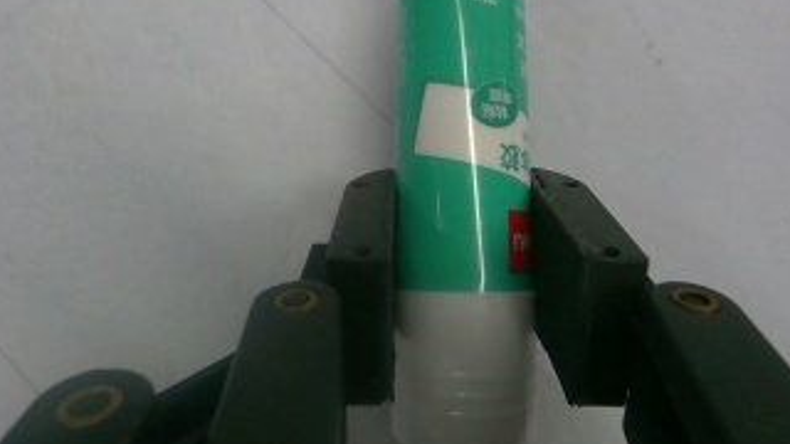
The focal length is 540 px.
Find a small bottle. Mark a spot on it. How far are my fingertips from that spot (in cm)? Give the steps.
Where the fingertips would meet: pixel (456, 215), depth: about 11.2 cm
Small bottle: pixel (462, 171), depth: about 7.9 cm
Ahead = object depth - fingertip depth = 7.9 - 11.2 = -3.3 cm
Right of the fingertips: about -0.2 cm
Down from the fingertips: about -0.8 cm
Total distance = sqrt(ahead^2 + right^2 + down^2) = sqrt((-3.3)^2 + (-0.2)^2 + (-0.8)^2) = 3.4 cm
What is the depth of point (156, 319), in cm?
11.2
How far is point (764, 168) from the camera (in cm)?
12.3
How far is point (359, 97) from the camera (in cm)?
12.0
